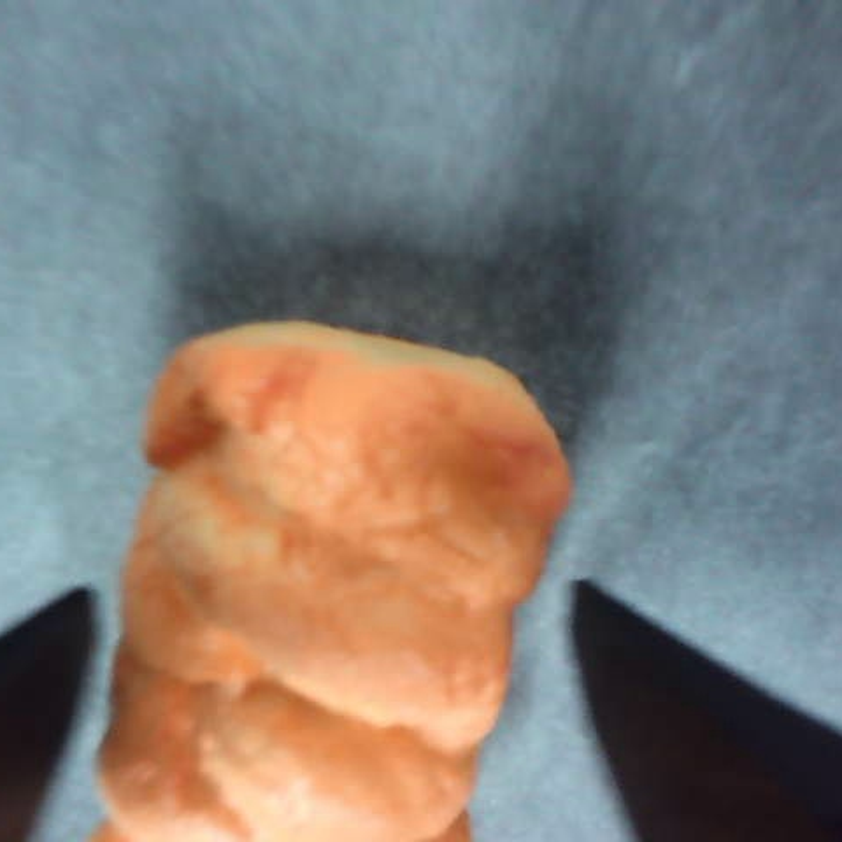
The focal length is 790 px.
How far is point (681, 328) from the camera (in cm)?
12.1
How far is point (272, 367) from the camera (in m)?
0.09
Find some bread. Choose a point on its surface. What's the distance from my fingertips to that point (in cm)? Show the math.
Where the fingertips would meet: pixel (336, 608), depth ≈ 12.3 cm
Bread: pixel (334, 599), depth ≈ 8.5 cm
Ahead = object depth - fingertip depth = 8.5 - 12.3 = -3.8 cm
Right of the fingertips ≈ -0.1 cm
Down from the fingertips ≈ -1.0 cm
Distance = sqrt(ahead^2 + right^2 + down^2) = sqrt((-3.8)^2 + (-0.1)^2 + (-1.0)^2) = 3.9 cm
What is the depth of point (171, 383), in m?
0.10
